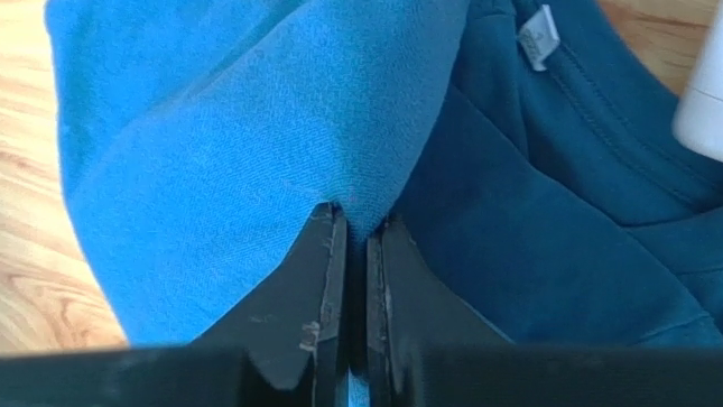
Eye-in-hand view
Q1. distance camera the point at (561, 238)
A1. 8.8 in

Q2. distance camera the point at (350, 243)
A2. 4.9 in

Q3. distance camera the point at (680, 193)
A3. 8.9 in

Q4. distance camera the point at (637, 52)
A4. 9.0 in

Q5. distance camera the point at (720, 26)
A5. 6.9 in

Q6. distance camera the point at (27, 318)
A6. 15.7 in

